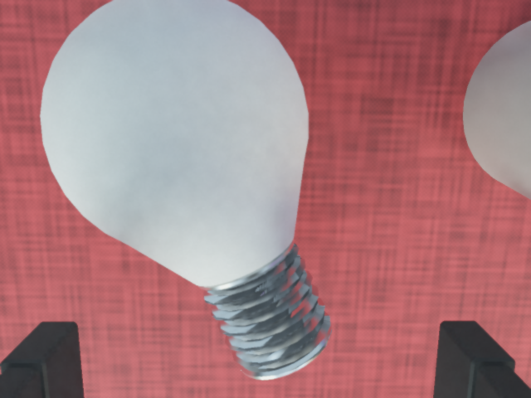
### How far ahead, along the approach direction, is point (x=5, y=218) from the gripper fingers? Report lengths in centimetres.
About 3.3 cm

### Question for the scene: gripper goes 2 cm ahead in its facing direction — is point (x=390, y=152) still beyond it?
Yes

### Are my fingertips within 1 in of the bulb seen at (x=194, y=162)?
No

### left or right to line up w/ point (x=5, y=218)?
Left

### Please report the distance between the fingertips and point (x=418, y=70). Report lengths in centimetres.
About 8.9 cm

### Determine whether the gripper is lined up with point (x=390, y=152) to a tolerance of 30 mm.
No

